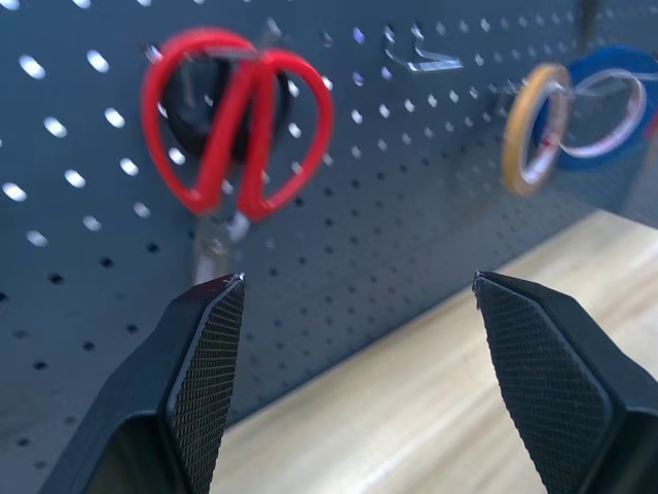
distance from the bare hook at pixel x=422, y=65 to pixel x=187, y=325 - 9 inches.
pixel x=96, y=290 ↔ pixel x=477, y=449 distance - 11 inches.
